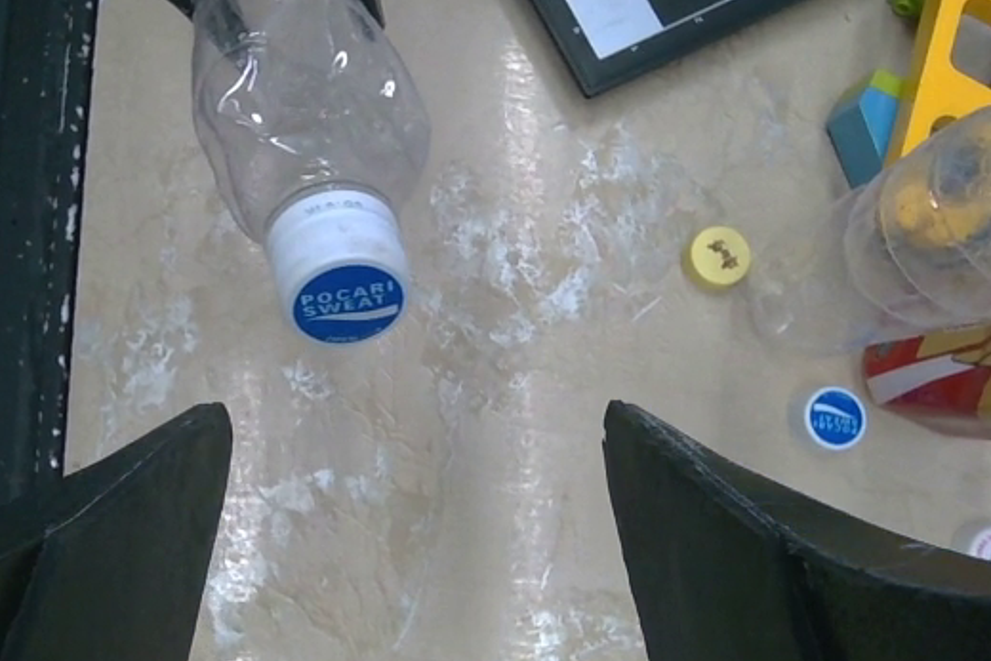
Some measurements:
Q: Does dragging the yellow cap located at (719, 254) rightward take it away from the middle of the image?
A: yes
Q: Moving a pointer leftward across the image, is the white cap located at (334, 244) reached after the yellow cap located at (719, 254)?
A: yes
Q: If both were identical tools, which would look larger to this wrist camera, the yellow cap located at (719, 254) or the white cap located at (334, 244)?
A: the white cap
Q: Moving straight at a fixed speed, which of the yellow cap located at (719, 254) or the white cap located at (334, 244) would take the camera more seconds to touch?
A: the yellow cap
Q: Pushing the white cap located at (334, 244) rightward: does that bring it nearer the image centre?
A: yes
